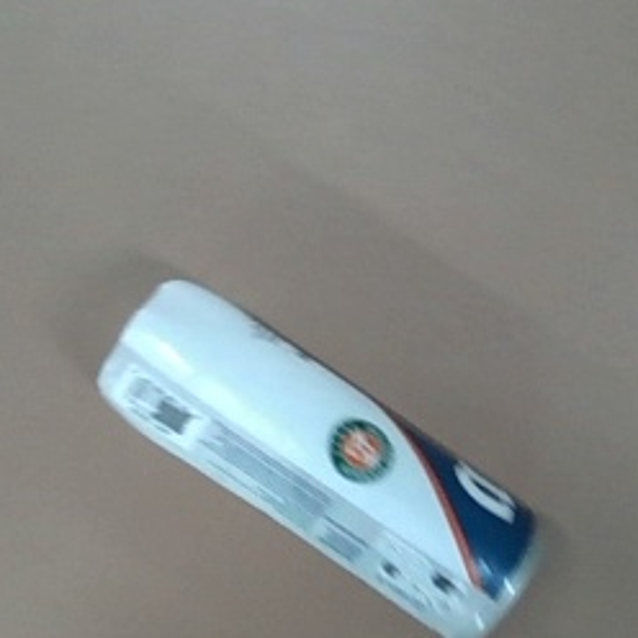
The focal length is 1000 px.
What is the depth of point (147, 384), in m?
0.44
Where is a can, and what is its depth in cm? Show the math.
Location: (196, 374)
Edges: (127, 327), (522, 594)
Apparent span = sqrt((522 - 127)**2 + (594 - 327)**2) = 477 px
Actual span ~ 21.7 cm
Distance = focal length * actual span / apparent span = 1000 * 21.7 / 477 = 45.5 cm
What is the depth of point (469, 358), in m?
0.50
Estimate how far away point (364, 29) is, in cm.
46.9
